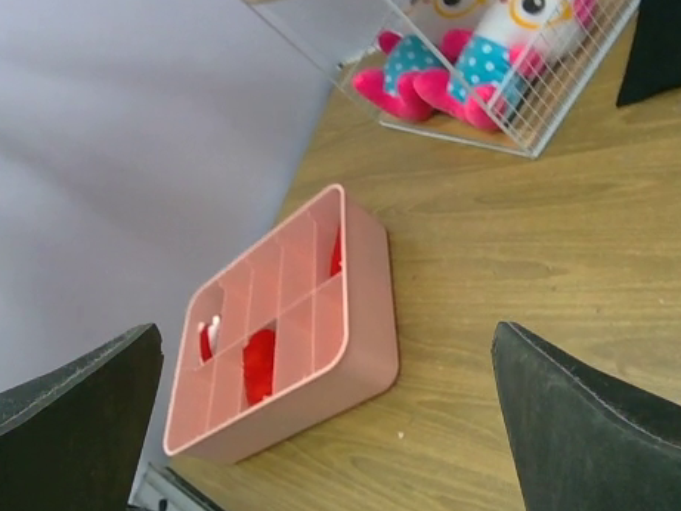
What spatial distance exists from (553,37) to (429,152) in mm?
200

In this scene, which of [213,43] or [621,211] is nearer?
[621,211]

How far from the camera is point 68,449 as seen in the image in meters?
0.101

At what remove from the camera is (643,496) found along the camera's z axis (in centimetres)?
7.3

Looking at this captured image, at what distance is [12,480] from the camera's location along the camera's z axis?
8.4cm

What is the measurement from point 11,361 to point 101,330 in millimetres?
117

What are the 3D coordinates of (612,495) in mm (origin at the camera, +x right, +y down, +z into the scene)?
(39, 35, 82)

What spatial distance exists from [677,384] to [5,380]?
0.751 meters

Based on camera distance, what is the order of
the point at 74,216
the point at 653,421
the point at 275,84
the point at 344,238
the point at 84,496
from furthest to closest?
the point at 275,84, the point at 74,216, the point at 344,238, the point at 84,496, the point at 653,421

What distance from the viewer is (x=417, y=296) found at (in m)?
0.595

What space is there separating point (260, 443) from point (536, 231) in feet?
1.230

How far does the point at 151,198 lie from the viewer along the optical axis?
2.807ft

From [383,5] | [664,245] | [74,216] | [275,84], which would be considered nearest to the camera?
[664,245]

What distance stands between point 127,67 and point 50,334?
0.390 meters

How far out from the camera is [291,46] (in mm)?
992

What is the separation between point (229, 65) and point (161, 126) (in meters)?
0.158

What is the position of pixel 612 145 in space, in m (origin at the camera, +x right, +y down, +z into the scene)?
(0.237, -0.096, 0.501)

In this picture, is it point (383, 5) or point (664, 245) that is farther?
point (383, 5)

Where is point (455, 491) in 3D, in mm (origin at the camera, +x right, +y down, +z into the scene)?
(92, 188, 458)

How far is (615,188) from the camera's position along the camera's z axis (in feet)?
1.572

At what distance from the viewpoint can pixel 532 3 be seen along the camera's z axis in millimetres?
541

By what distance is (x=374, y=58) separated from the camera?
3.048 ft
